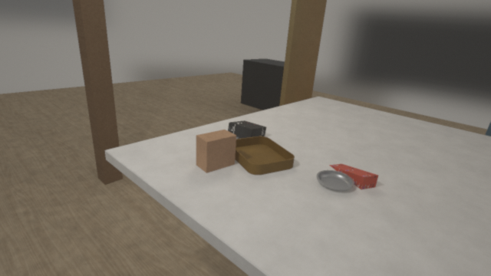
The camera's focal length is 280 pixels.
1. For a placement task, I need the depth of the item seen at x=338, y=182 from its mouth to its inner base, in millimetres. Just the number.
12
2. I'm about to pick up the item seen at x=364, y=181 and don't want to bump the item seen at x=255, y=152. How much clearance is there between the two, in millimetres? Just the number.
99
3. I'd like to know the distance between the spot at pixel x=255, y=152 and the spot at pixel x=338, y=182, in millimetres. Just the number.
238
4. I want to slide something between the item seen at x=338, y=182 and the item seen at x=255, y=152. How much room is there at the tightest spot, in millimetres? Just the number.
69
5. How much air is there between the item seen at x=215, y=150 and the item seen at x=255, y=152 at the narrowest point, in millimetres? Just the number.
13
